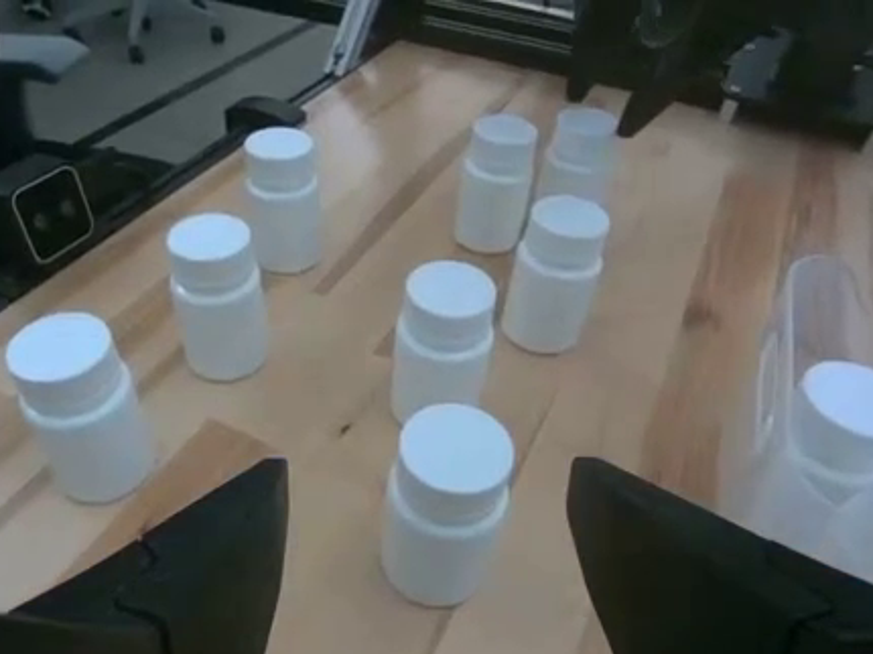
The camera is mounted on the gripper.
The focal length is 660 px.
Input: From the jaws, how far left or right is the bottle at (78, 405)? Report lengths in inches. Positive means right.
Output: -4.3
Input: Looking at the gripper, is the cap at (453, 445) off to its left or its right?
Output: right
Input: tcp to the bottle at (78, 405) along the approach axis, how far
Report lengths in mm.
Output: 114
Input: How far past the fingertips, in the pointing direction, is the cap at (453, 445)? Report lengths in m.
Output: 0.087
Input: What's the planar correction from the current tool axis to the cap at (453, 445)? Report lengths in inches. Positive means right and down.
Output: 0.6, 1.4
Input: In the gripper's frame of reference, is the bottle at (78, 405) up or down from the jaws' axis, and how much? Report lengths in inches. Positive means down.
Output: 1.4
